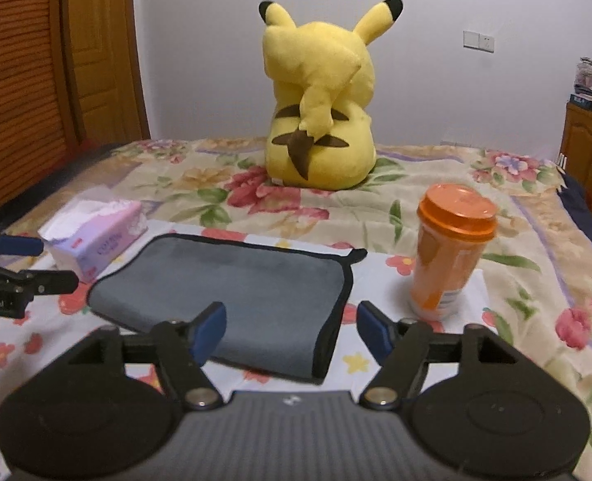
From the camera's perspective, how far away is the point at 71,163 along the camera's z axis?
729 mm

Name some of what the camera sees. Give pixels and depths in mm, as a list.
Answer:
- orange lidded cup (447, 254): 251 mm

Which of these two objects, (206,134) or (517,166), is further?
(206,134)

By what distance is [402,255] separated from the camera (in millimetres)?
404

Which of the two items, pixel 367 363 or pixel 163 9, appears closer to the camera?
pixel 367 363

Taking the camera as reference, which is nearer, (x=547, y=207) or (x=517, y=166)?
(x=547, y=207)

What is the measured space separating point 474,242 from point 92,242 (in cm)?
45.9

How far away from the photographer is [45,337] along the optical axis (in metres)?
0.271

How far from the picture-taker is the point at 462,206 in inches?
9.57

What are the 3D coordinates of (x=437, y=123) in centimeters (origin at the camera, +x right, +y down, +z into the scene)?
(72.9, -60.0, 136.6)

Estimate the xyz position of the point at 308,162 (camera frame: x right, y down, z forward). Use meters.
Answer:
(0.024, -0.150, 0.571)

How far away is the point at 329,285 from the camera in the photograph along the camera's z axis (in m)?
0.345

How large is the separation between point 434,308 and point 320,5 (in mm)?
1518

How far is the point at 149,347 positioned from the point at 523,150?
183.2 centimetres

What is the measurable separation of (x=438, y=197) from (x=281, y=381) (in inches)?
8.67

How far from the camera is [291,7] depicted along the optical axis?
47.64 inches

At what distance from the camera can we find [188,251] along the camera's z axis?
0.410m

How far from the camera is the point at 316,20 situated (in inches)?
48.36
